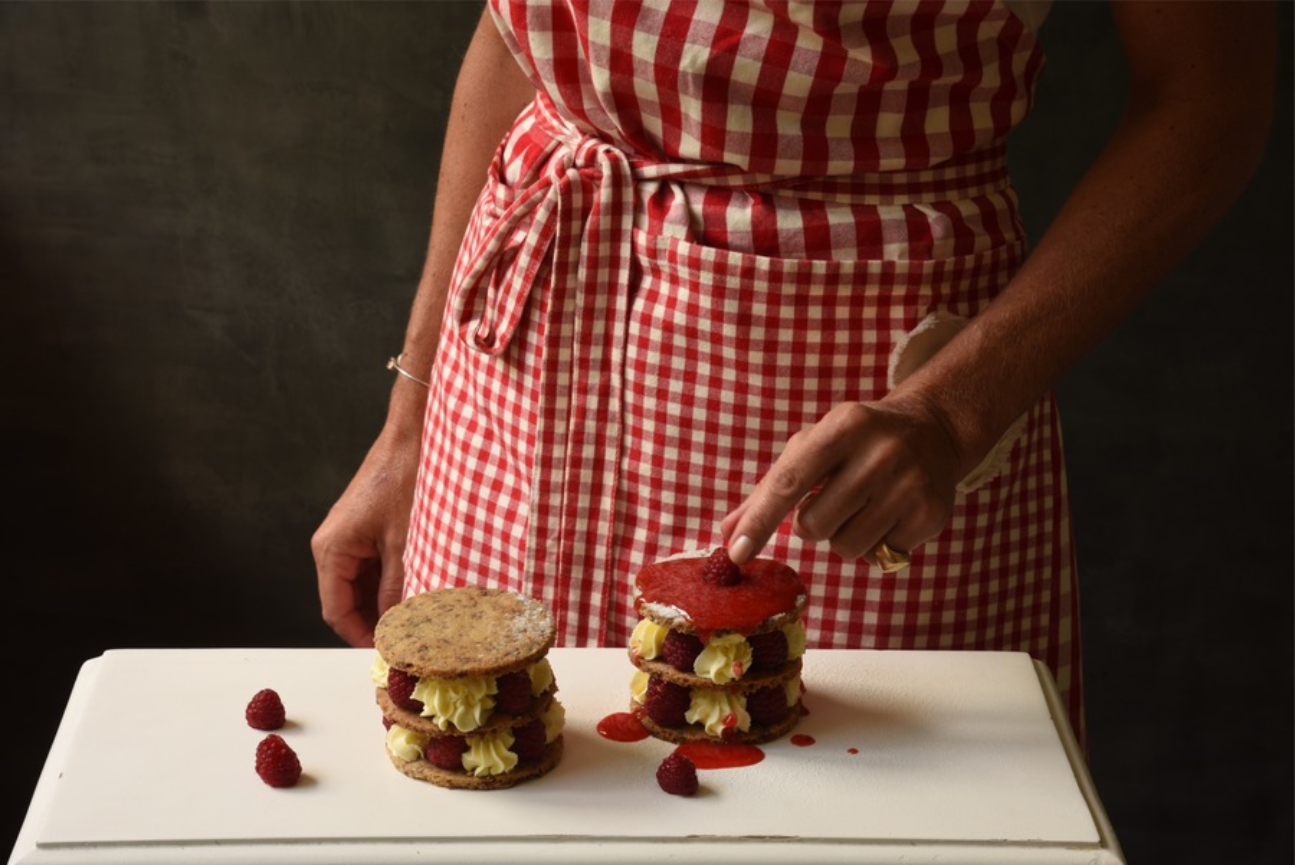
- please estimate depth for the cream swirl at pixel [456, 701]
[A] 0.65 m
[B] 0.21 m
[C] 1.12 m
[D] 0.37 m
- C
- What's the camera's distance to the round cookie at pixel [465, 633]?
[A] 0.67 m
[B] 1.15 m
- B
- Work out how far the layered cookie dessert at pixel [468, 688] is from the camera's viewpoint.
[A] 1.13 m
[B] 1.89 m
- A
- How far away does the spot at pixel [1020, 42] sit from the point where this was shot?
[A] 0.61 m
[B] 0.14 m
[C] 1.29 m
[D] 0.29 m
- C
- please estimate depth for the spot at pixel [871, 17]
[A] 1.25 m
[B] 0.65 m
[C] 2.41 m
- A
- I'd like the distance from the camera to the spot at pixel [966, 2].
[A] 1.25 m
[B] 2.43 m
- A
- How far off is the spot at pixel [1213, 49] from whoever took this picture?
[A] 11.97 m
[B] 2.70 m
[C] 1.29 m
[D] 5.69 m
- C
